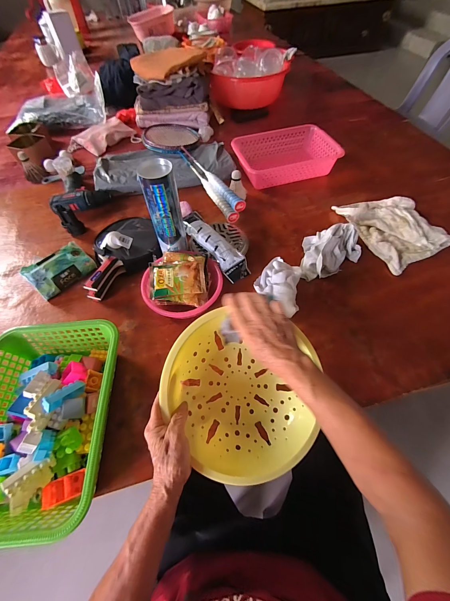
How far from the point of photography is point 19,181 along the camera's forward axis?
877 millimetres

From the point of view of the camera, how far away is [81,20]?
180.2cm

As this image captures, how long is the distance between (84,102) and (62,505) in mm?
1395

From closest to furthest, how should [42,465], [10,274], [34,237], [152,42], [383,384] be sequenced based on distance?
[42,465] < [383,384] < [10,274] < [34,237] < [152,42]

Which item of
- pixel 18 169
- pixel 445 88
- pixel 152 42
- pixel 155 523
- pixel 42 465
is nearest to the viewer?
pixel 155 523

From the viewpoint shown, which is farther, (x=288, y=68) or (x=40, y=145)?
(x=288, y=68)

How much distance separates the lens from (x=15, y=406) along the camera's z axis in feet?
1.287

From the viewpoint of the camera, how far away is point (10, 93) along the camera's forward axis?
1274 millimetres

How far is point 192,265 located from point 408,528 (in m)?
0.484

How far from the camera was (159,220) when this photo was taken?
1.743 ft

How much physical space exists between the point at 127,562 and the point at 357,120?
1.406 metres

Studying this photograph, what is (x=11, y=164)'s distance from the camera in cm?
91.7

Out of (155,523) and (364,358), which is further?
(364,358)

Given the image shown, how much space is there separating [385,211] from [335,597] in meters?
0.770

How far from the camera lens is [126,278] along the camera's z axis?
61.5 cm

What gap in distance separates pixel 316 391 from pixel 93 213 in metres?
0.755

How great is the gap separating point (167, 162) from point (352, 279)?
47.0 cm

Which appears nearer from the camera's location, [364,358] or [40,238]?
[364,358]

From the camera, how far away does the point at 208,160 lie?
2.671 ft

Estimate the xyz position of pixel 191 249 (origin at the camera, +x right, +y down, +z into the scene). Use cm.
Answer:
(-8.1, -12.5, 62.3)

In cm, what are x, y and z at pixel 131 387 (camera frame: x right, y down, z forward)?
(-17.5, 16.1, 47.4)

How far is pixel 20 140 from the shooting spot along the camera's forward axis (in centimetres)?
91.8

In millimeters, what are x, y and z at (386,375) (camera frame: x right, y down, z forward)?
(294, 136, 464)
